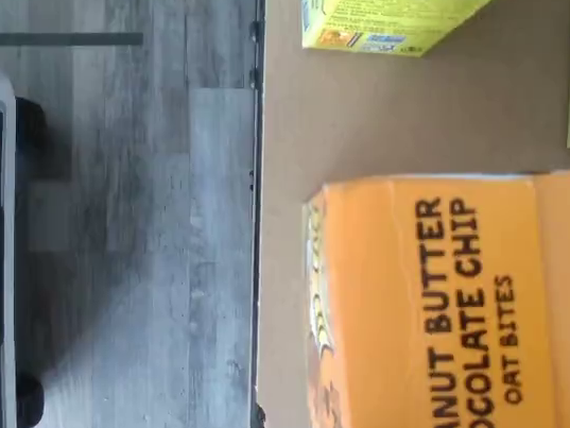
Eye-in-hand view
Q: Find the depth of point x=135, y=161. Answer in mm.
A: 977 mm
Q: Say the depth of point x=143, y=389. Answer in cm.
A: 96.7 cm
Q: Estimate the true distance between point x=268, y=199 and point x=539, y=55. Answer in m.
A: 0.126 m
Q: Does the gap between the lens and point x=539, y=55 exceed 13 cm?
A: Yep
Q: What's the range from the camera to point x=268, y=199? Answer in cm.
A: 25.7 cm
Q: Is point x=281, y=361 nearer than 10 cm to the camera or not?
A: Nope
